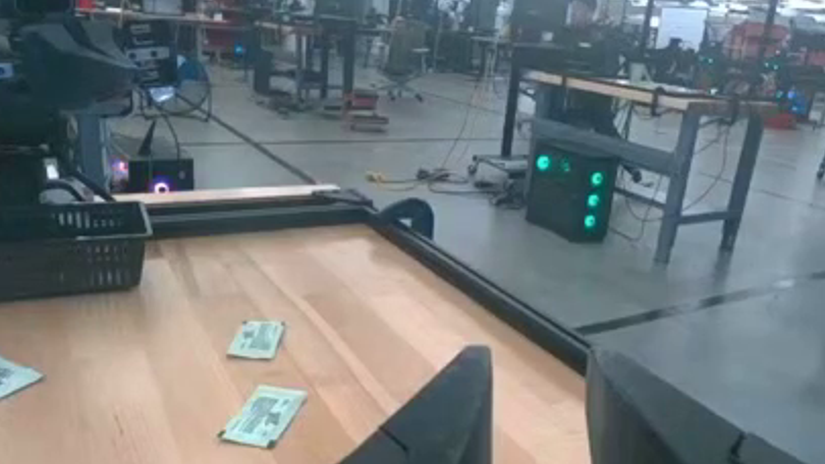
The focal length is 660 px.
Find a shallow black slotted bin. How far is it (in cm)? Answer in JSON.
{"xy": [43, 249], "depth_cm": 52.4}
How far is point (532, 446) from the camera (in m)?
0.423
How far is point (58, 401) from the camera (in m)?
0.416
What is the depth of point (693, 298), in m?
2.971
